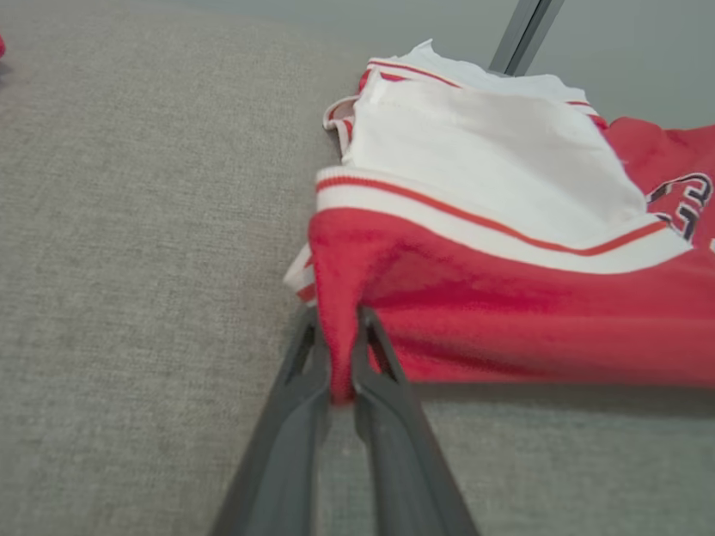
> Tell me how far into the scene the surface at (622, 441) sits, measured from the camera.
13.5 cm from the camera.
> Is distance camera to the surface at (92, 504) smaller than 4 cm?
No
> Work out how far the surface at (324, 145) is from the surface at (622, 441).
Approximately 17.0 cm.
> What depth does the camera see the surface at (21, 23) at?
About 23.6 cm from the camera.
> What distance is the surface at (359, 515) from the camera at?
Maybe 10.6 cm.
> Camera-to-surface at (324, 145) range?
Estimated at 20.5 cm.
